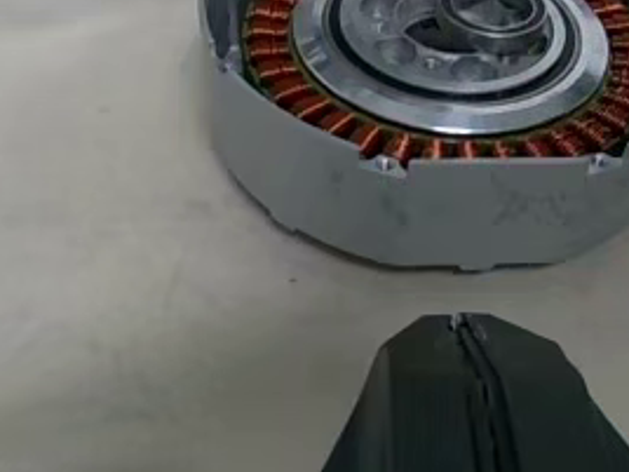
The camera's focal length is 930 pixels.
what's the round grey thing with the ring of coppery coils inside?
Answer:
an electric motor
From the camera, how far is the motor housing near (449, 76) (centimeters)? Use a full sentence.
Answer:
From the viewpoint of this photo, the motor housing near (449, 76) is 16.3 cm away.
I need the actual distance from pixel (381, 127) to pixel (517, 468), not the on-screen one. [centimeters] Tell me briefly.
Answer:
Straight-line distance, pixel (381, 127) to pixel (517, 468): 9.5 cm.
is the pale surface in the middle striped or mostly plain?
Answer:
mostly plain, with faint smudges
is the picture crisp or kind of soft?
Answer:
kind of soft and blurry
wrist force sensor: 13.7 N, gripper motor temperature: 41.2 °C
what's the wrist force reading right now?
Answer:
the wrist force sensor reads 13.7 N.
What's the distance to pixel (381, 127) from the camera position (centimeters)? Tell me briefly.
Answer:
The image puts pixel (381, 127) at a depth of 15.5 cm.
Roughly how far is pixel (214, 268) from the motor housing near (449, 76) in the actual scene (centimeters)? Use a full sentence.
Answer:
From pixel (214, 268) to the motor housing near (449, 76) it is 5.3 cm.
